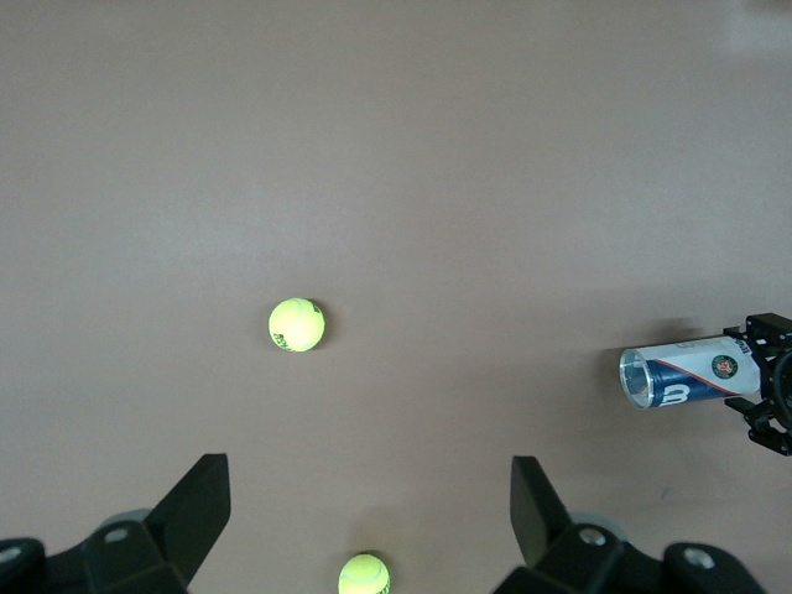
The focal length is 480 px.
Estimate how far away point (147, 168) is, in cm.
62.6
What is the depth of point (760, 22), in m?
0.602
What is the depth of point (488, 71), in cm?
61.1
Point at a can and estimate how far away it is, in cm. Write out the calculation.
Location: (708, 368)
Opposite edges: (685, 342), (693, 400)
Span in the image = sqrt((693 - 685)**2 + (400 - 342)**2) = 59 px
True span ~ 6.7 cm
Distance from the camera = focal length * true span / span in the image = 480 * 6.7 / 59 = 54.5 cm
